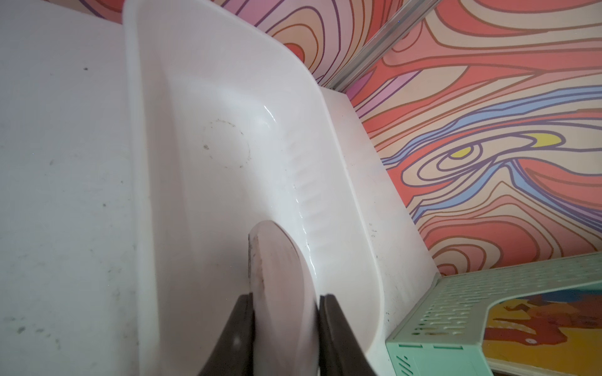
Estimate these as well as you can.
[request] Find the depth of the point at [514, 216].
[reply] Depth: 38.8 centimetres.
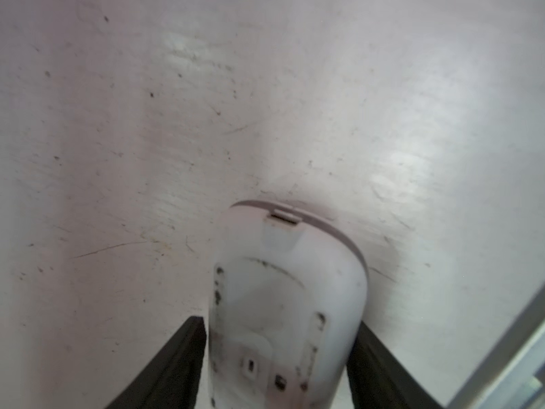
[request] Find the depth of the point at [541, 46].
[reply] Depth: 6.1 centimetres.
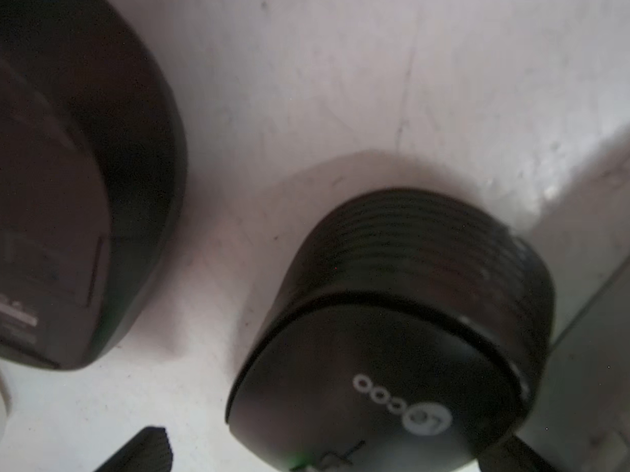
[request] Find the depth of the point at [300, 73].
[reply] Depth: 7.2 centimetres.
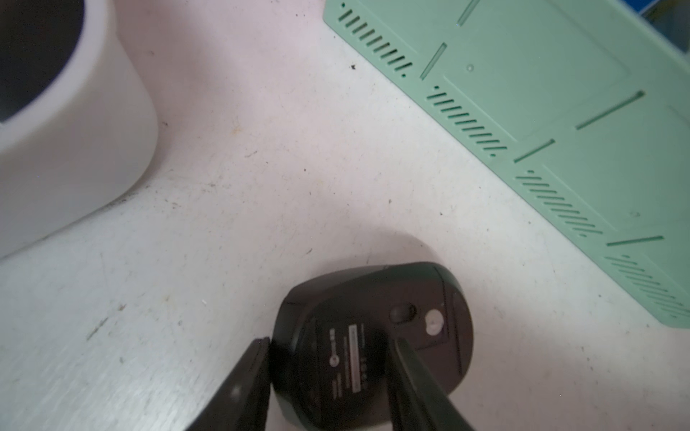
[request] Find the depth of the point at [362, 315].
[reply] Depth: 9.3 centimetres.
